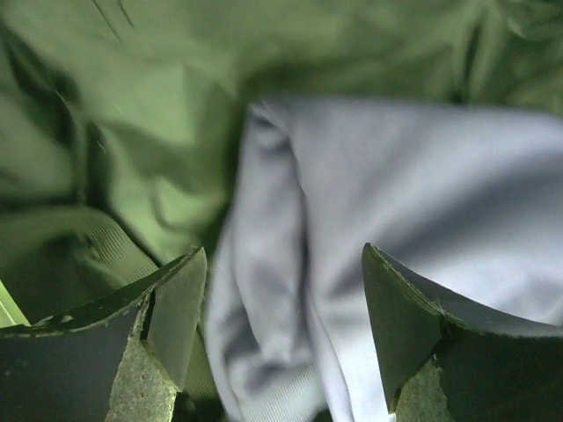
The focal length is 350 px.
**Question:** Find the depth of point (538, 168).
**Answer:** 23.6 cm

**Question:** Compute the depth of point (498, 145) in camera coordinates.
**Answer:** 23.4 cm

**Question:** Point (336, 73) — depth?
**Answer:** 24.8 cm

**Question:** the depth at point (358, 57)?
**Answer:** 24.8 cm

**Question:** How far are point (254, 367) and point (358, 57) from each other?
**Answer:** 23.2 cm

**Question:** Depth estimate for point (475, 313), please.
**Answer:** 7.8 cm

